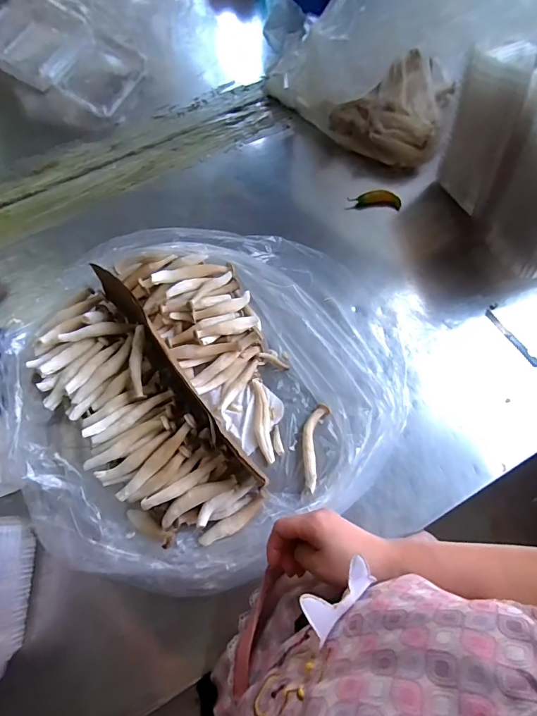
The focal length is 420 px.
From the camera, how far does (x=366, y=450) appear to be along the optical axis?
56.9cm

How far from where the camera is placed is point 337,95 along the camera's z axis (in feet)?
2.208

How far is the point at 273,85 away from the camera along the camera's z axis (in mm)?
795

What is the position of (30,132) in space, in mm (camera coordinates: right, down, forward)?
(-497, -472, 879)

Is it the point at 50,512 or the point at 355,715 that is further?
the point at 50,512

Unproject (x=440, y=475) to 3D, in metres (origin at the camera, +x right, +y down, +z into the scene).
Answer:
(0.242, 0.166, 0.594)

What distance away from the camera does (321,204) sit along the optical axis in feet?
3.027

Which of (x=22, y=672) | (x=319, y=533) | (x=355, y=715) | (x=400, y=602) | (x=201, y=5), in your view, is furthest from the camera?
(x=201, y=5)

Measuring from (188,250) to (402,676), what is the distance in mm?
540

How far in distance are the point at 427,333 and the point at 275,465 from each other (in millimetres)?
316

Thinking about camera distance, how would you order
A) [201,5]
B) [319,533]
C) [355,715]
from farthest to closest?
1. [201,5]
2. [319,533]
3. [355,715]

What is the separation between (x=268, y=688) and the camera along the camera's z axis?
1.006 feet

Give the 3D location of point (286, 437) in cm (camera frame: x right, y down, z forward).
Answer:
(2.6, 11.4, 60.7)

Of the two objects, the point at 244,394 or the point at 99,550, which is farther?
the point at 244,394

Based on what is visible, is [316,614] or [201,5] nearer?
[316,614]

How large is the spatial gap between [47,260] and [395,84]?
0.655m

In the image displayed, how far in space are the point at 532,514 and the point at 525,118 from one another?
46.91 inches

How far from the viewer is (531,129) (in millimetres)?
553

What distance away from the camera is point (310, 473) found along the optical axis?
57.1 cm

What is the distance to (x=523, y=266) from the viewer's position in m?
0.659

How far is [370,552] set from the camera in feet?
1.300

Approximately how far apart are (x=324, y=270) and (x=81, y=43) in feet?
2.126

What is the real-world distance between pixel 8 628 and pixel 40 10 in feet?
3.387
